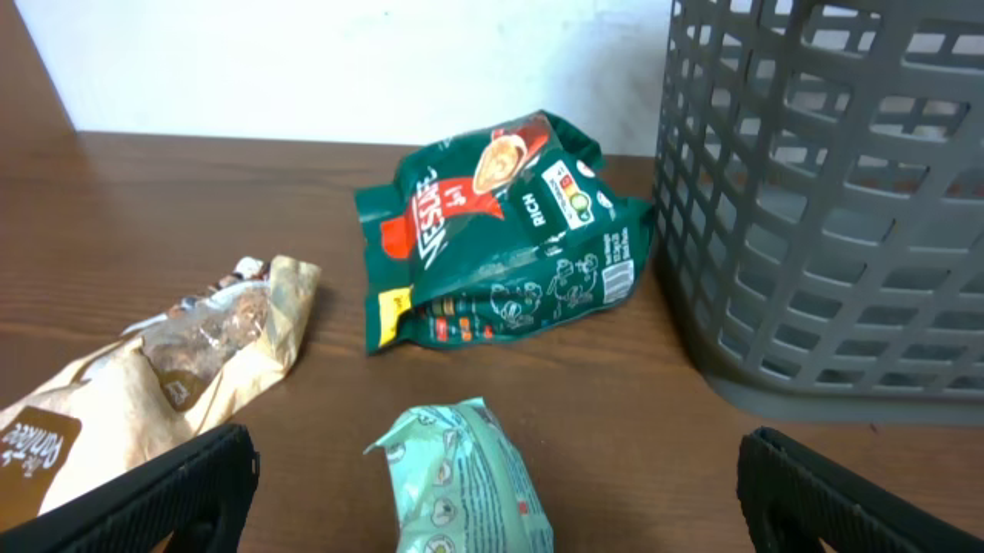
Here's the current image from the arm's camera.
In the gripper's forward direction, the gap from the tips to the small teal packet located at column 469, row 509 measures 2.7 in.
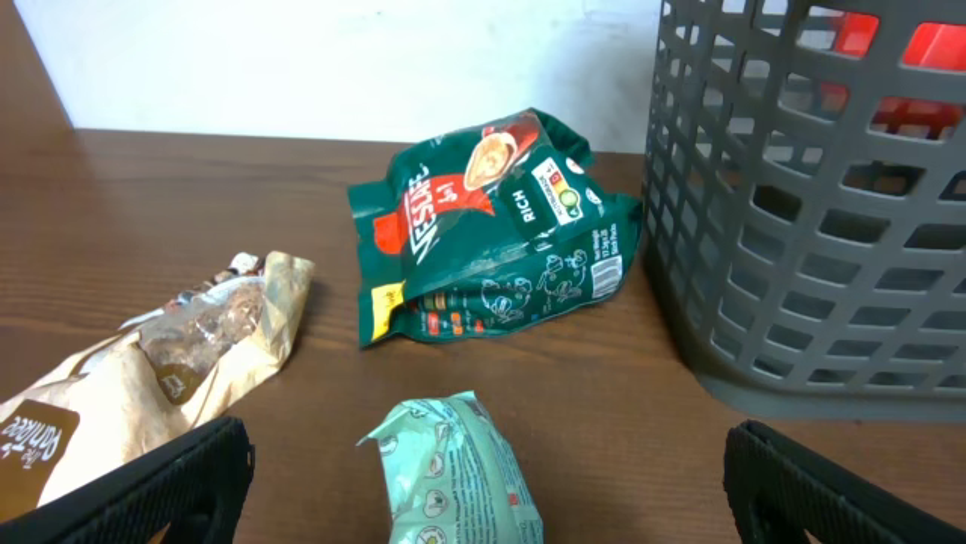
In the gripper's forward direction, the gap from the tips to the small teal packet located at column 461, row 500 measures 2.7 in.
